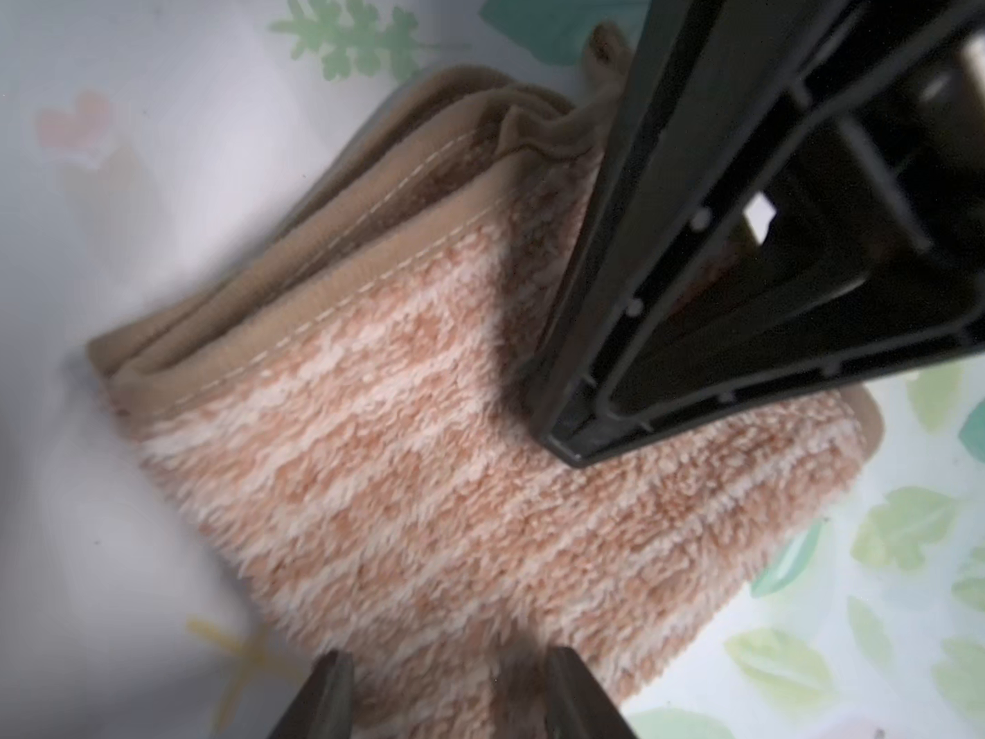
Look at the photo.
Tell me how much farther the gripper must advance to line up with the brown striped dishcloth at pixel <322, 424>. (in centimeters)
Looks like 2cm.
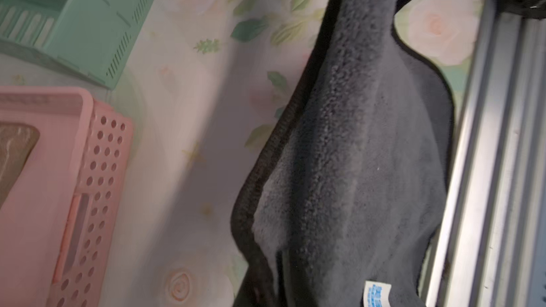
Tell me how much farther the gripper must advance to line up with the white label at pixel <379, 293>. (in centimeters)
Looks like 5cm.
